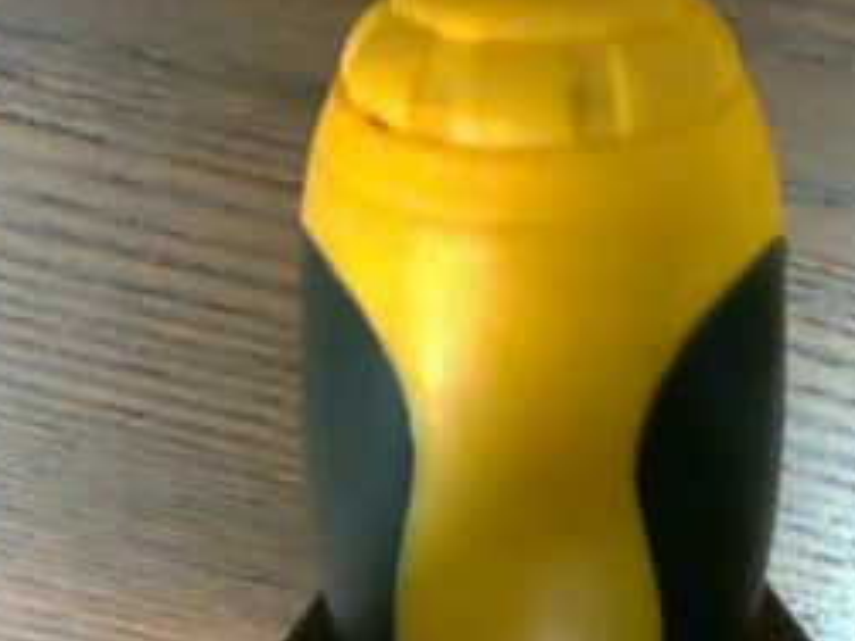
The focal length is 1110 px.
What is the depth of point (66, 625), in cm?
9.9
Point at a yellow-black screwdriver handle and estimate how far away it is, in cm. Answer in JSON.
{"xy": [539, 199], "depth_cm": 6.0}
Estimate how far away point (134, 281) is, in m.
0.086
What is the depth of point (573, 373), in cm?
6.1
